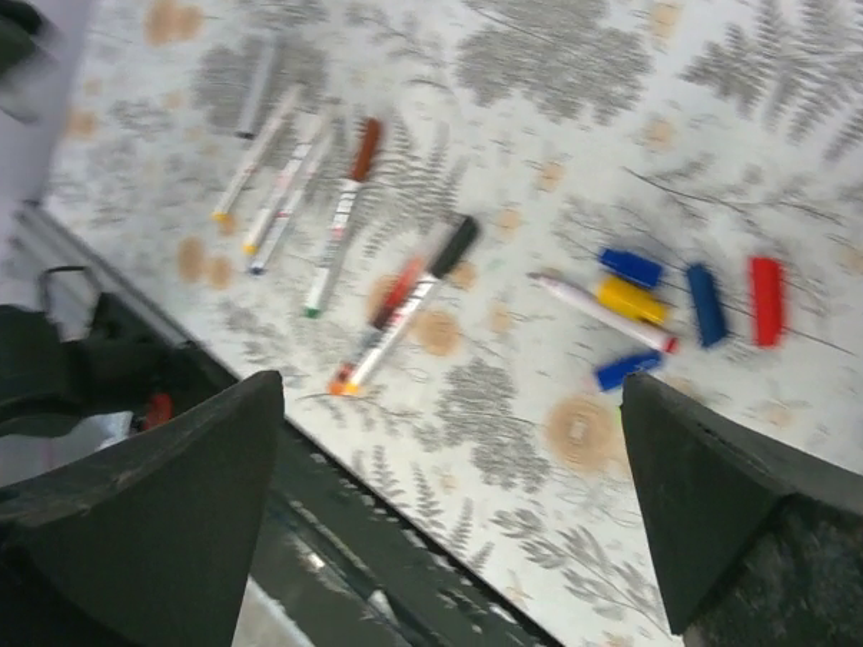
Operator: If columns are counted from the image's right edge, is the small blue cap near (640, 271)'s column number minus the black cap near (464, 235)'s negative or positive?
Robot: Negative.
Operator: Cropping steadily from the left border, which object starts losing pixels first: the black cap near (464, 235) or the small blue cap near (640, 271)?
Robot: The black cap.
